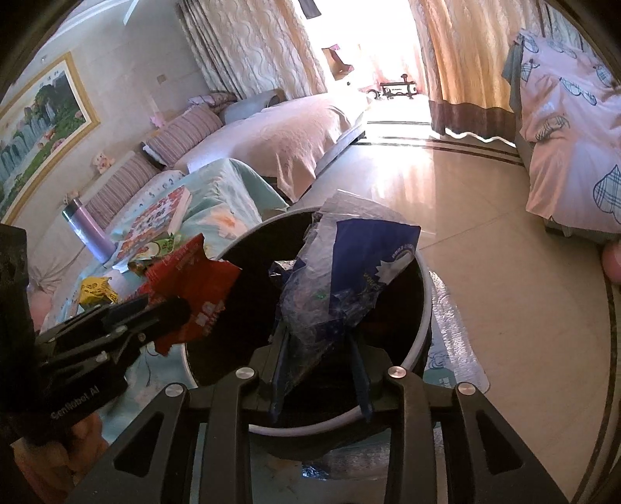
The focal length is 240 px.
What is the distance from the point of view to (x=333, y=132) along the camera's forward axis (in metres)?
1.163

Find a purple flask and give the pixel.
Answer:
(86, 233)

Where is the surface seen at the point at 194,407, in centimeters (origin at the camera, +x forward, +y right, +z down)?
(6.1, -4.0, 4.7)

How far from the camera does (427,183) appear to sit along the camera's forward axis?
3.253 ft

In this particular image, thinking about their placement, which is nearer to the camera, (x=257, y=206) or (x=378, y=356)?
(x=378, y=356)

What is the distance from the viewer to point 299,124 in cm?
104.0

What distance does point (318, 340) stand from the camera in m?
0.103

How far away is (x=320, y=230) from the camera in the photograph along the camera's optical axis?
0.116m

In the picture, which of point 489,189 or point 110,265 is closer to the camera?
point 110,265

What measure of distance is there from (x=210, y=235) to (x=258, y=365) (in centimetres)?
26.7

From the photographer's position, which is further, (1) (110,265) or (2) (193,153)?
(2) (193,153)

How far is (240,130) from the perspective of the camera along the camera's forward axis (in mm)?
1307

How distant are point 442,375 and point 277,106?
1.901m

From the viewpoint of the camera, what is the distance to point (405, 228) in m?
0.111

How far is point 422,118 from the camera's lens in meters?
1.599

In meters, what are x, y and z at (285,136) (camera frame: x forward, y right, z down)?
(0.975, -0.138, -0.593)

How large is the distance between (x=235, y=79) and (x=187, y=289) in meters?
2.555

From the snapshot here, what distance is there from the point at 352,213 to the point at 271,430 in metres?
0.120
